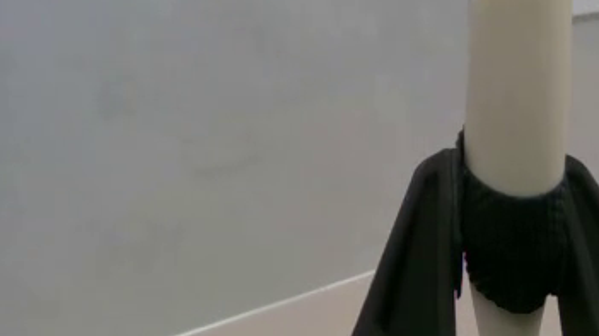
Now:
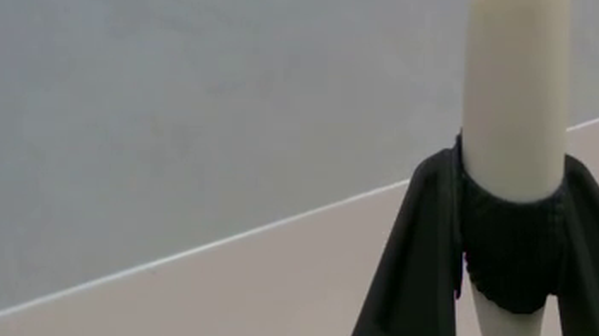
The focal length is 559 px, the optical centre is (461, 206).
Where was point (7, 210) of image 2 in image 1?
[3, 299]
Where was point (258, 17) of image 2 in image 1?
[254, 123]
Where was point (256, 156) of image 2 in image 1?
[245, 244]
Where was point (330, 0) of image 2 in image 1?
[320, 108]
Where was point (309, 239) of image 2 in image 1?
[292, 323]
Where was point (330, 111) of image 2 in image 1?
[316, 203]
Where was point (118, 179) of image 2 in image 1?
[113, 268]
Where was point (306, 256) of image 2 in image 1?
out of view
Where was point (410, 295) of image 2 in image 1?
on the gripper
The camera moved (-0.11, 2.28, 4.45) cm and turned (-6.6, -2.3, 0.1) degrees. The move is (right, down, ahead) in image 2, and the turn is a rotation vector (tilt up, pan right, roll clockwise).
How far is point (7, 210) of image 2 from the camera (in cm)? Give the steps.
Match in image 1: (3, 299)
Lens distortion: small
Without the rotation = (3, 299) rotated by (6.6, 2.3, -0.1) degrees = (45, 233)
Disparity in x = 45 - 7 = 38 px
Pixels from centre = 45 - 461 = -416 px
Depth = (focal length × move right - pixels from centre × move ahead) / disparity = (559 × (-0.11) - (-416) × 4.45) / 38 = (-61.49 - (-1851.2)) / 38 = 1789.71 / 38 = 47.1 cm
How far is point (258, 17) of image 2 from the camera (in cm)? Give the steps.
Match in image 1: (254, 123)
Lens distortion: small
Without the rotation = (254, 123) rotated by (6.6, 2.3, -0.1) degrees = (274, 58)
Disparity in y = 58 - 17 = 41 px
Pixels from centre = 58 - 206 = -148 px
Depth = (focal length × move down - pixels from centre × move ahead) / disparity = (559 × 2.28 - (-148) × 4.45) / 41 = (1274.52 - (-658.6)) / 41 = 1933.12 / 41 = 47.1 cm
